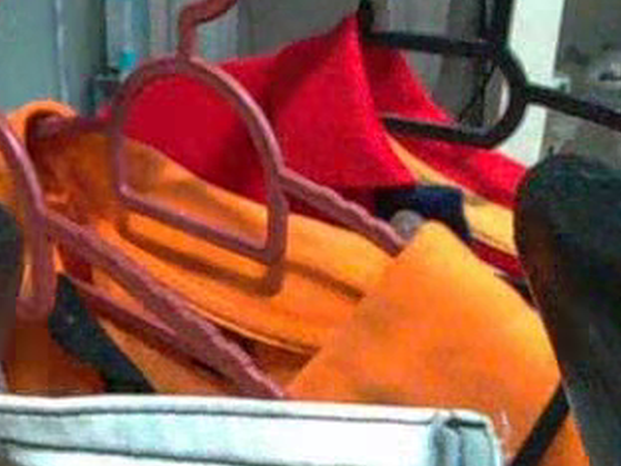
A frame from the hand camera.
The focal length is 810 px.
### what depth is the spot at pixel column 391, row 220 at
That's 9.8 inches.

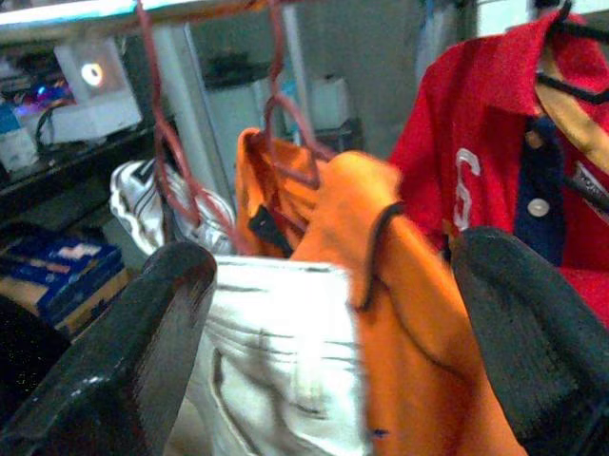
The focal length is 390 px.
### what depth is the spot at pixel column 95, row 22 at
That's 7.2 inches.

